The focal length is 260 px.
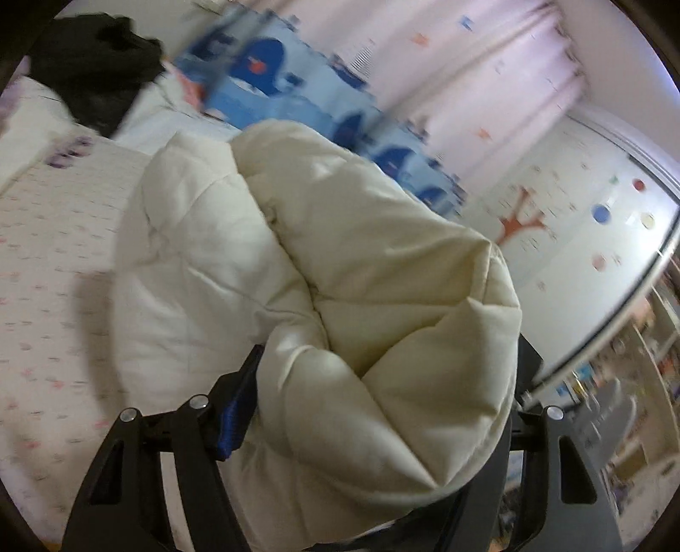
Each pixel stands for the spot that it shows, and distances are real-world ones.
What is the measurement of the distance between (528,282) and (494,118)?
1.00m

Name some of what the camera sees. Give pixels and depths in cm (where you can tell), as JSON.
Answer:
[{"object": "bed sheet", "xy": [50, 254]}, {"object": "cream quilted garment", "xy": [382, 276]}, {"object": "tree sticker", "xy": [523, 221], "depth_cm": 141.1}, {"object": "whale-print curtain", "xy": [272, 71], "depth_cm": 72.9}]

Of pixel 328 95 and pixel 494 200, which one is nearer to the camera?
pixel 328 95

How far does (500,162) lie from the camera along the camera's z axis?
53.20 inches

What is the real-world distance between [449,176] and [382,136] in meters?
0.56

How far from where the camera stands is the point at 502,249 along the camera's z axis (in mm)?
1498

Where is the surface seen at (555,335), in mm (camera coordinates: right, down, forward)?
(1211, 282, 1096)

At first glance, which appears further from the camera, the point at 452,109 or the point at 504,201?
the point at 504,201

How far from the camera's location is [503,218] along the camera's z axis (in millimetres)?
1531

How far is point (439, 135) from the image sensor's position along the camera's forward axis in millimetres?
1072

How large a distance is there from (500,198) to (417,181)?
0.79 metres

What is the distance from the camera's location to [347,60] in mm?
772

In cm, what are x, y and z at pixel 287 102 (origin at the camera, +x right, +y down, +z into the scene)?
(-21.5, -72.9, 84.8)

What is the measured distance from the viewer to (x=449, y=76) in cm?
86.9

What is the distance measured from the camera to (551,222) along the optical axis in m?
1.25

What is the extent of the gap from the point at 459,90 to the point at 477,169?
56.3 centimetres

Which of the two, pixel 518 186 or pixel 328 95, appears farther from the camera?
pixel 518 186

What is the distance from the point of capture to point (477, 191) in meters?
1.50
